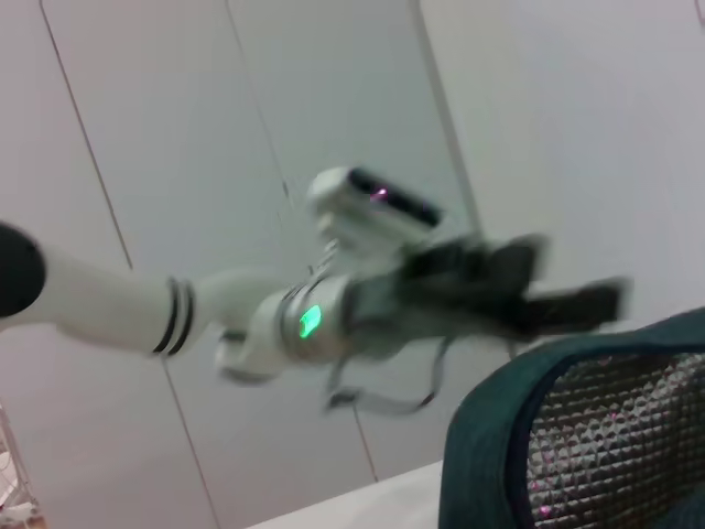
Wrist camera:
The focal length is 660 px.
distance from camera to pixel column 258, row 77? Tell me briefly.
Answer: About 1.53 m from the camera.
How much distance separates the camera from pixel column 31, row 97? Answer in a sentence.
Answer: It's roughly 1.52 m from the lens.
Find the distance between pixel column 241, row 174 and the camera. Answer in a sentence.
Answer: It's roughly 1.54 m from the lens.
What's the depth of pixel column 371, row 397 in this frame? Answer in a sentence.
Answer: I'd say 1.52 m.
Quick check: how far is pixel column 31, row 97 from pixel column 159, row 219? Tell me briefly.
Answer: Roughly 0.39 m.
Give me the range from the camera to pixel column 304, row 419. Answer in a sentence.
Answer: It's 1.52 m away.
